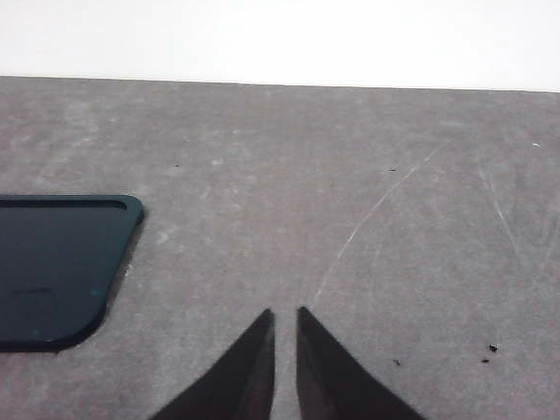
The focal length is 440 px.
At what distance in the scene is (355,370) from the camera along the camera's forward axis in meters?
0.087

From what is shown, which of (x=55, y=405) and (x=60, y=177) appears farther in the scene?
(x=60, y=177)

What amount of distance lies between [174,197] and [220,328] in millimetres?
165

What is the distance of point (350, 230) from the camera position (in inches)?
14.37

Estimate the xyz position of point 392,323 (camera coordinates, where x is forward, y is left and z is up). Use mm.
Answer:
(278, -72, -73)

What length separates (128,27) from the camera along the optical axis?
2.121ft

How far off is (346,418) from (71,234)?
318 millimetres

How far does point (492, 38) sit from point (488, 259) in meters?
0.468

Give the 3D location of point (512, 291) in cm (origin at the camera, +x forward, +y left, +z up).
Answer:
(30.9, -16.4, -5.8)

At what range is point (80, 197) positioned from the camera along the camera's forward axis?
379 mm

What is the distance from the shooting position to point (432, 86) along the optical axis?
2.300 ft

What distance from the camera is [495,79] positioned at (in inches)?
27.39

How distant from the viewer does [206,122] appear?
551 mm

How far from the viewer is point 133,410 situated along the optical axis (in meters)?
0.222

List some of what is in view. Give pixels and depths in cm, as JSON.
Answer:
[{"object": "black plate", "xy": [38, 273], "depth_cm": 30.0}]

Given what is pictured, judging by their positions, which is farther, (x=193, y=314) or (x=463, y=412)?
(x=193, y=314)

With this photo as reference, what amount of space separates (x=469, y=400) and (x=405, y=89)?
1.845 feet

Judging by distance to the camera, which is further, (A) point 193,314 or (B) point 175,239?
(B) point 175,239
